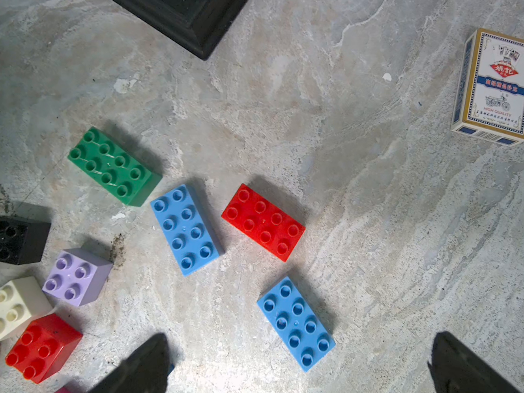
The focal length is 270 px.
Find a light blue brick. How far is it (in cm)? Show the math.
Pixel: (306, 338)
Edges: (271, 289), (320, 358)
Apparent span = sqrt((320 - 271)^2 + (358 - 289)^2) = 85 px
True span ≈ 6.2 cm
Depth = focal length * true span / apparent span = 270 * 6.2 / 85 = 19.7 cm
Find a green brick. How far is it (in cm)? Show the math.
Pixel: (114, 169)
Edges: (79, 143), (148, 194)
Apparent span = sqrt((148 - 79)^2 + (194 - 143)^2) = 86 px
True span ≈ 6.6 cm
Depth = focal length * true span / apparent span = 270 * 6.6 / 86 = 20.7 cm
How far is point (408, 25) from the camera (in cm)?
26.4
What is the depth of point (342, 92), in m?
0.252
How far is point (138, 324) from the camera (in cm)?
22.1
